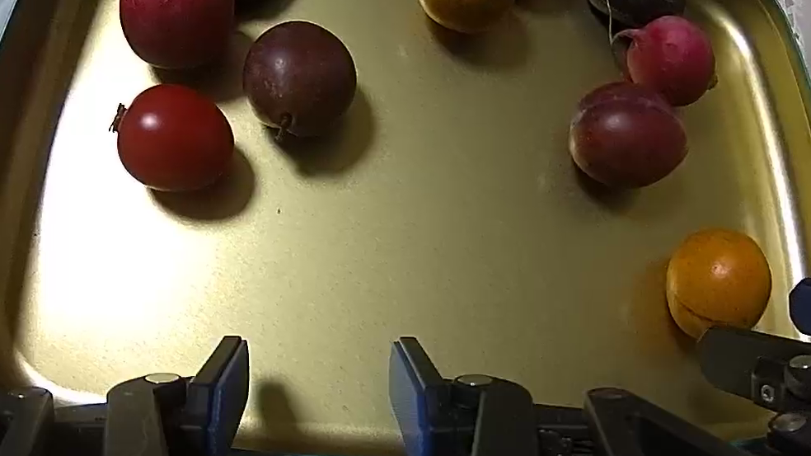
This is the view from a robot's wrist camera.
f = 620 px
Could you tell me whether the red tomato at 175,135 would fit into a gap 8 centimeters wide? Return a boolean.

true

How wide should I open the fingers to get around the dark plum at 300,77?

3.8 centimeters

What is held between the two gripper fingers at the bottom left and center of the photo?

Nothing

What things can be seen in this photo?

Round fruits or vegetables, a gold tray, black gripper parts

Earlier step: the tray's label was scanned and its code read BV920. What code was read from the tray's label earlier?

The code read from the tray's label was BV920.

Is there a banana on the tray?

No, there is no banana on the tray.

